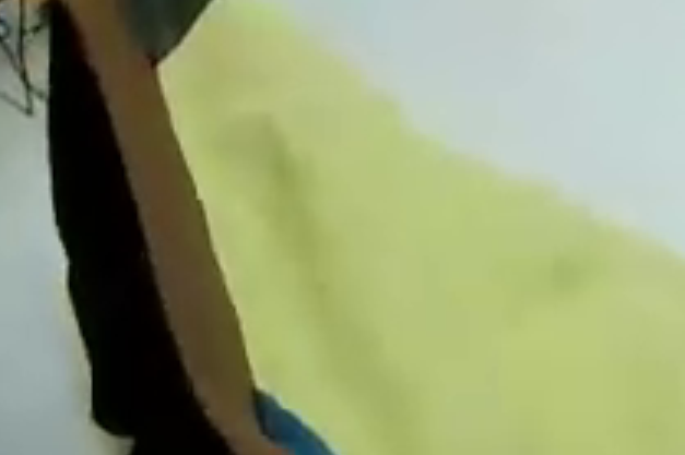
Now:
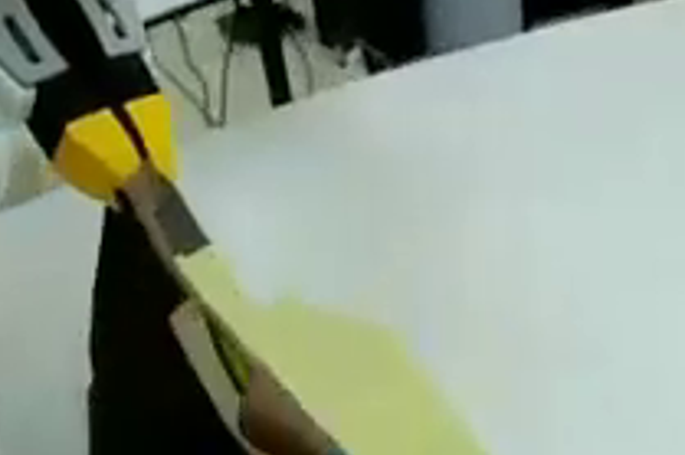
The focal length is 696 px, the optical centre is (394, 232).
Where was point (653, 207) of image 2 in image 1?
[513, 67]
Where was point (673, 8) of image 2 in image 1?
out of view
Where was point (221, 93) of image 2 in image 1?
hidden
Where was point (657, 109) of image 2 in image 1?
out of view
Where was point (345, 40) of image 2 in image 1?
hidden
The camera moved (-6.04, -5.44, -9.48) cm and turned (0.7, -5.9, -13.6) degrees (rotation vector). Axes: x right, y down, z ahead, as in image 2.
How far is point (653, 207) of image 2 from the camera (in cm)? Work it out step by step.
Match in image 1: (513, 67)
Lens distortion: too large to triangulate
Depth: about 50.9 cm
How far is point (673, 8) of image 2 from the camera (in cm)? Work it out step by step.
Match in image 1: out of view, so can't triangulate
Depth: about 88.8 cm
